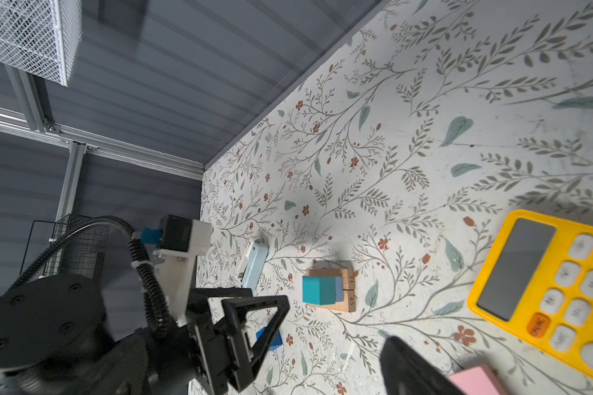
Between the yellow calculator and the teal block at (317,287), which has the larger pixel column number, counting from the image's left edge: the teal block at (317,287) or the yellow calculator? The yellow calculator
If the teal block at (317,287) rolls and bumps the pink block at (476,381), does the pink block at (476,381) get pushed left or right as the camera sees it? Right
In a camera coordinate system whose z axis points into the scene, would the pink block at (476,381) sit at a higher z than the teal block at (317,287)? No
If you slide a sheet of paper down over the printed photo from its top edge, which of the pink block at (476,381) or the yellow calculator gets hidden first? The yellow calculator
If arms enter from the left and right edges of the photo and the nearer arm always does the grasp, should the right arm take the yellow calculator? Yes
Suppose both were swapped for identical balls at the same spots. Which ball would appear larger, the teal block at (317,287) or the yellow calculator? The yellow calculator
